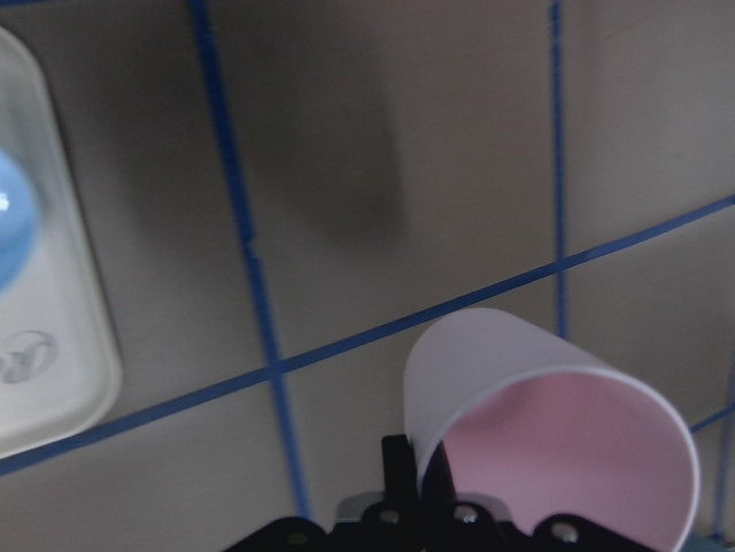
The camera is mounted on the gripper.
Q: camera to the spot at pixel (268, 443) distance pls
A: It's 406 mm away.
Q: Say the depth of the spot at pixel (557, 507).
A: 179 mm or so.
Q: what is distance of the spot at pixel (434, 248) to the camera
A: I'd say 405 mm.
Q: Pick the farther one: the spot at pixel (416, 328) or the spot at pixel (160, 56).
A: It would be the spot at pixel (416, 328).
